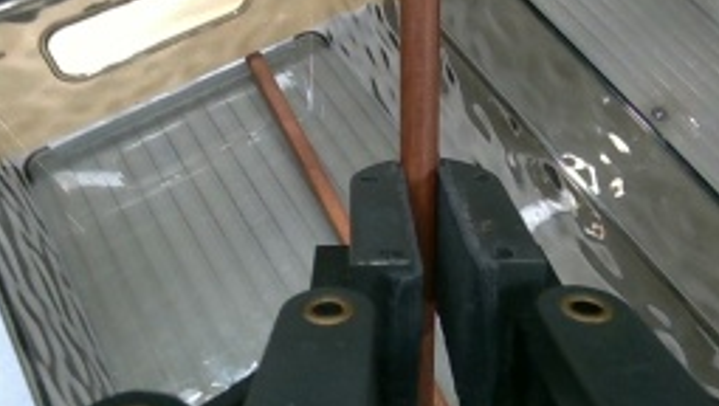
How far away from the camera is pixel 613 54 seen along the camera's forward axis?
30.0 cm

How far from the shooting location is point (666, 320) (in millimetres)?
174

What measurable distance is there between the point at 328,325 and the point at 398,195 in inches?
1.07

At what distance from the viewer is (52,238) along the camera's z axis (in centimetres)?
24.6

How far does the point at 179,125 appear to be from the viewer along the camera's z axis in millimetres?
271

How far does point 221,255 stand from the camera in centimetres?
24.5

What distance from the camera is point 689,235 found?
7.71 inches

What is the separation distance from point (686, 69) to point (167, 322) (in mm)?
268

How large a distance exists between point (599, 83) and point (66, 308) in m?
0.197

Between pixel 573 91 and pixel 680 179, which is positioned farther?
pixel 573 91

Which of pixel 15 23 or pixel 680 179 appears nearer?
pixel 680 179

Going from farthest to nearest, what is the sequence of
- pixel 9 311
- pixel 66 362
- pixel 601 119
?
pixel 601 119, pixel 66 362, pixel 9 311

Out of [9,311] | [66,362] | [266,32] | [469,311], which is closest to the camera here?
[469,311]

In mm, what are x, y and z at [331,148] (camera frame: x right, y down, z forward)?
(-12, -24, 269)

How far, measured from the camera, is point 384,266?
0.078 m

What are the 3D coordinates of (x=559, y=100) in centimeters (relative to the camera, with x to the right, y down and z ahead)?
(7.4, -3.8, 22.2)

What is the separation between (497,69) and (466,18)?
0.025 metres

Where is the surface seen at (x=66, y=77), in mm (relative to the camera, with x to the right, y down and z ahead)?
(-117, -50, 243)

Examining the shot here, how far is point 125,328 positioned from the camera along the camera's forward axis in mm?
230

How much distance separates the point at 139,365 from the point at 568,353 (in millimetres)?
195

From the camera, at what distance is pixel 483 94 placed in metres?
0.202

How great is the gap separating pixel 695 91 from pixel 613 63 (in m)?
0.041

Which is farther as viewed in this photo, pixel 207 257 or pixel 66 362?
pixel 207 257
